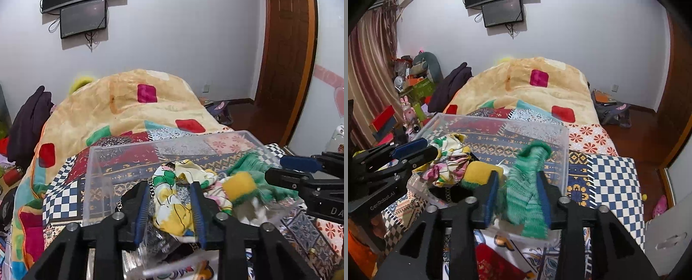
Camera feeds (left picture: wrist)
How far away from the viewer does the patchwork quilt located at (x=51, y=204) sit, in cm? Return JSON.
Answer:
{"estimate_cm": 18.3}
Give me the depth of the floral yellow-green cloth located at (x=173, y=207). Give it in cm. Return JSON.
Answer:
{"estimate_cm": 11.8}
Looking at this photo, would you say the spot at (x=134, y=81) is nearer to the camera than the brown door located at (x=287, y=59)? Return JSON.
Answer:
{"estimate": true}
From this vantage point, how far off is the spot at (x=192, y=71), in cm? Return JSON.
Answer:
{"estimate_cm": 157.2}
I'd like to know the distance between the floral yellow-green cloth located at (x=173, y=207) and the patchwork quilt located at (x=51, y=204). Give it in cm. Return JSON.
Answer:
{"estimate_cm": 21.5}
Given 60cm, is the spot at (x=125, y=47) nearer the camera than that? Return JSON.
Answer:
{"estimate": false}
